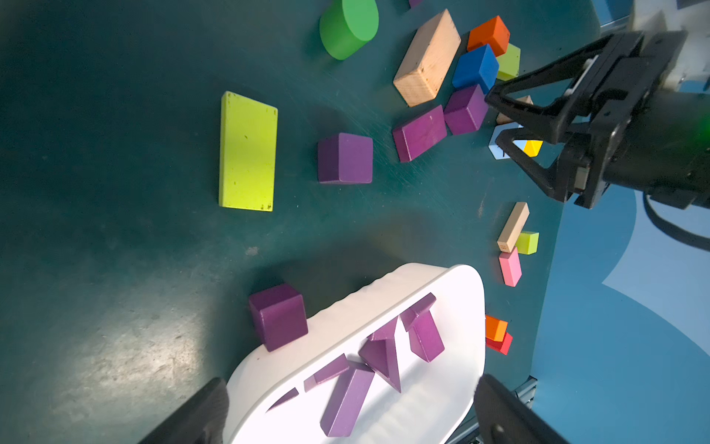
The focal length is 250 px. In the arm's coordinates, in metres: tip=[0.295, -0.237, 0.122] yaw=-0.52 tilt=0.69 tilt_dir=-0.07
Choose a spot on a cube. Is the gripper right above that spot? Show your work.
Cube: pixel (279, 317)
Going straight down, the gripper lands at: (276, 307)
Error right in the image ≈ 0.002 m
Error up in the image ≈ -0.007 m
Image right, in the arm's axes = (cos(yaw), sin(yaw)) = (cos(-0.52), sin(-0.52)) = (0.868, -0.497)
Image up, in the arm's axes = (-sin(yaw), cos(yaw)) = (0.497, 0.868)
Move = error right × image right + error up × image up = 0.002 × (0.868, -0.497) + (-0.007) × (0.497, 0.868) = (-0.002, -0.007) m
Goal = tip + move = (0.295, -0.237) + (-0.002, -0.007) = (0.293, -0.244) m
Distance to move = √((-0.002)² + (-0.007)²) = 0.007 m
Lined up (within 0.02 m)? 0.007 < 0.02, so yes
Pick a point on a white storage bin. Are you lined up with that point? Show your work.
White storage bin: pixel (442, 384)
Going straight down, the gripper lands at: (276, 307)
Error right in the image ≈ 0.180 m
Error up in the image ≈ -0.134 m
Image right, in the arm's axes = (cos(yaw), sin(yaw)) = (cos(-0.52), sin(-0.52)) = (0.868, -0.497)
Image up, in the arm's axes = (-sin(yaw), cos(yaw)) = (0.497, 0.868)
Move = error right × image right + error up × image up = 0.180 × (0.868, -0.497) + (-0.134) × (0.497, 0.868) = (0.090, -0.206) m
Goal = tip + move = (0.295, -0.237) + (0.090, -0.206) = (0.385, -0.443) m
Distance to move = √(0.090² + (-0.206)²) = 0.225 m
Lined up (within 0.02 m)? 0.225 ≥ 0.02, so no
